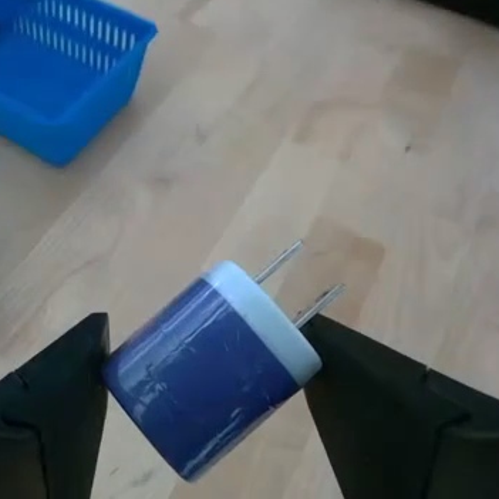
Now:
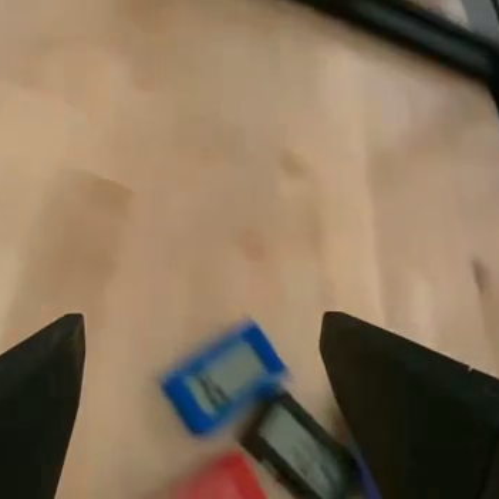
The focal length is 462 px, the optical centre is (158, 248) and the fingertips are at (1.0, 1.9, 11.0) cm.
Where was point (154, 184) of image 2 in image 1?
[412, 249]
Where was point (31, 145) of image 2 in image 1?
[298, 194]
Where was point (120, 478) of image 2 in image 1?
out of view
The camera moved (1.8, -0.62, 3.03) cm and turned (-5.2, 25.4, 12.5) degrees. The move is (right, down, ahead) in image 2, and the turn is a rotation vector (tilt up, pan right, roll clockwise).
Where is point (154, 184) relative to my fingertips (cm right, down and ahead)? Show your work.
Match in image 1: (412, 249)
Lens distortion: small, but the shift is too small to rely on once the turn is undone
Estimated depth: about 29.5 cm
Right of the camera = (x - centre x) * depth / focal length = (154 - 158) * 29.5 / 462 = -0.3 cm
Down from the camera = (y - centre y) * depth / focal length = (184 - 248) * 29.5 / 462 = -4.1 cm
From the fingertips = (right, down, depth) - fingertips = (-0.3, -4.1, 29.5) - (1.0, 1.9, 11.0) = (-1.3, -6.0, 18.5) cm
Between the fingers? no
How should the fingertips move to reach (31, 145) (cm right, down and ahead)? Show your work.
Match in image 1: (298, 194)
Lens distortion: small
Corrected for the turn = (298, 194) rotated by (5.2, -25.4, -12.5) degrees = (71, 146)
Disparity in x = 71 - 31 = 40 px
Pixels from centre = 71 - 158 = -87 px
Depth = (focal length * move right - pixels from centre * move ahead) / disparity = (462 * 1.8 - (-87) * 3.03) / 40 = (831.6 - (-263.61)) / 40 = 1095.21 / 40 = 27.4 cm
Right of the camera = (x - centre x) * depth / focal length = (31 - 158) * 27.4 / 462 = -7.5 cm
Down from the camera = (y - centre y) * depth / focal length = (145 - 248) * 27.4 / 462 = -6.1 cm
From the fingertips = (right, down, depth) - fingertips = (-7.5, -6.1, 27.4) - (1.0, 1.9, 11.0) = (-8.5, -8.0, 16.4) cm
Between the fingers? no
